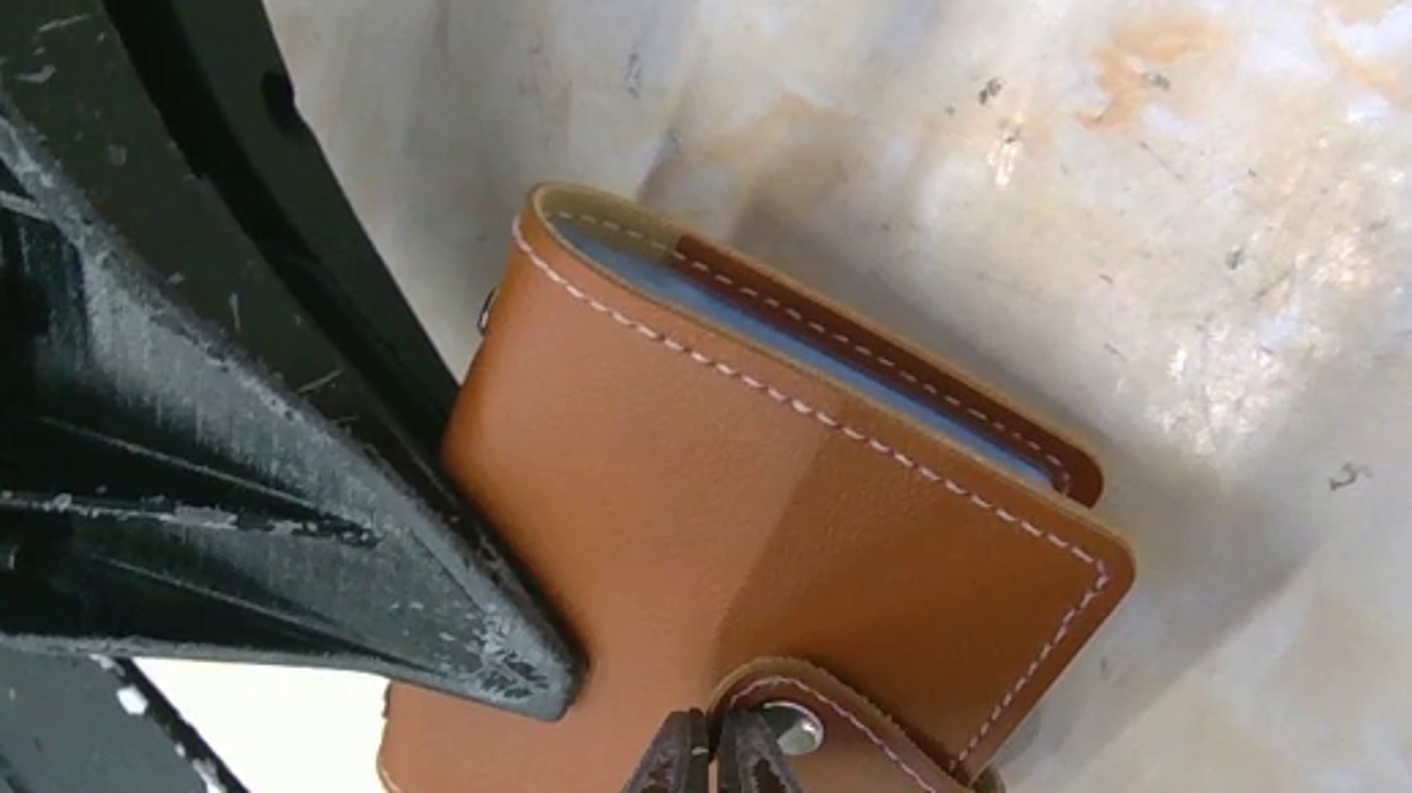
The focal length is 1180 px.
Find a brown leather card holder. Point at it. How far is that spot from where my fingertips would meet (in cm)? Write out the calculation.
Where the fingertips would meet: at (719, 737), depth ≈ 14.9 cm
Brown leather card holder: at (794, 519), depth ≈ 13.4 cm
Ahead = object depth − fingertip depth = 13.4 − 14.9 = -1.5 cm
Right of the fingertips ≈ 0.9 cm
Down from the fingertips ≈ -2.7 cm
Distance = √(ahead² + right² + down²) = √((-1.5)² + 0.9² + (-2.7)²) = 3.2 cm
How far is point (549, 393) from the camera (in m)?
0.136
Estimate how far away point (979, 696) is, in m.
0.137
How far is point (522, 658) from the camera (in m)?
0.156
